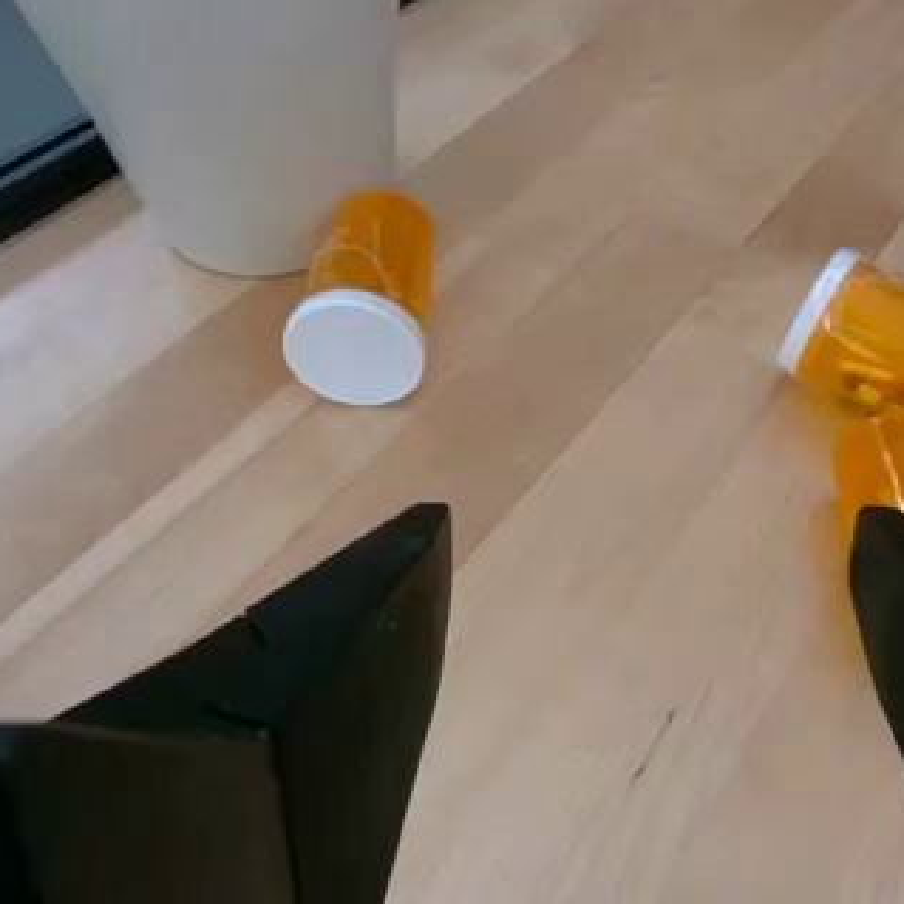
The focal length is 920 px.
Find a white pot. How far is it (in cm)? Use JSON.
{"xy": [208, 15], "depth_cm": 26.3}
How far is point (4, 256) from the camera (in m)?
0.358
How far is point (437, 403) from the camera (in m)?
0.315
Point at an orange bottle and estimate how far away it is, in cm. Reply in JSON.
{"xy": [352, 338], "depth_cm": 29.2}
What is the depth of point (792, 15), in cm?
50.5
